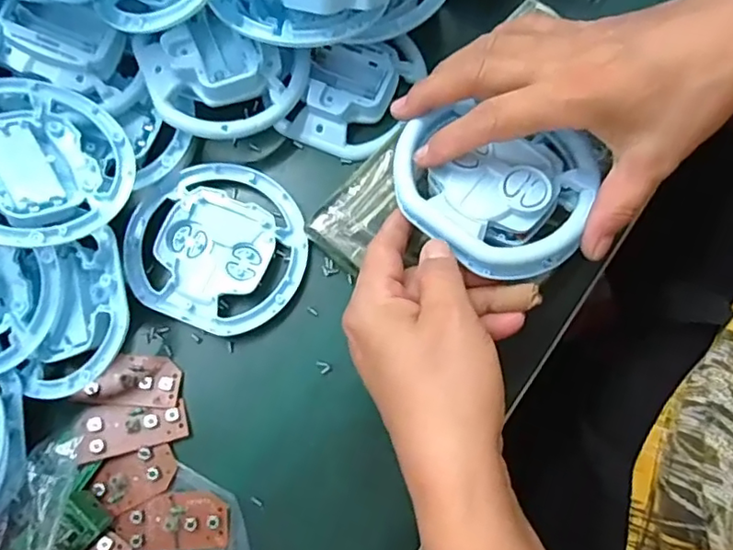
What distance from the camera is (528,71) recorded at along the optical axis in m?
0.279

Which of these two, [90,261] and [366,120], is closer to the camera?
[90,261]

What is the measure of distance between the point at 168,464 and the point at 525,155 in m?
0.258

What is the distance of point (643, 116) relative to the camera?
262mm

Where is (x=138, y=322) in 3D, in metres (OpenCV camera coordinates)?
(-0.136, 0.028, 0.345)

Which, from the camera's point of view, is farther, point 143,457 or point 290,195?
point 290,195

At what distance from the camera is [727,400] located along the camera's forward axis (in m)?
0.280

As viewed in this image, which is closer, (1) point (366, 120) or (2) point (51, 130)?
(2) point (51, 130)

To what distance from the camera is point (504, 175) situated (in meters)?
0.306

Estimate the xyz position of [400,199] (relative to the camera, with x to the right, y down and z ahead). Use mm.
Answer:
(18, -40, 309)

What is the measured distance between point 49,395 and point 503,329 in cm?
24.7

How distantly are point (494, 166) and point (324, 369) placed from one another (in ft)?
0.480

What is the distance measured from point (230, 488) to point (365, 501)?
0.247ft

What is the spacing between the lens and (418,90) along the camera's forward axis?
1.003ft

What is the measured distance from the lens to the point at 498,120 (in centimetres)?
27.6

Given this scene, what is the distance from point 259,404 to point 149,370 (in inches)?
2.65

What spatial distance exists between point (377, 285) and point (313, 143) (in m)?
0.138

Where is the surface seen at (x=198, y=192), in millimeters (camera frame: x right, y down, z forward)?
(-102, -50, 350)

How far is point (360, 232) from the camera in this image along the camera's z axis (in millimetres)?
334

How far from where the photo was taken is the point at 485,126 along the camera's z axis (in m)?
0.278

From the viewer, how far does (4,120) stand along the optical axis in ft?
1.025
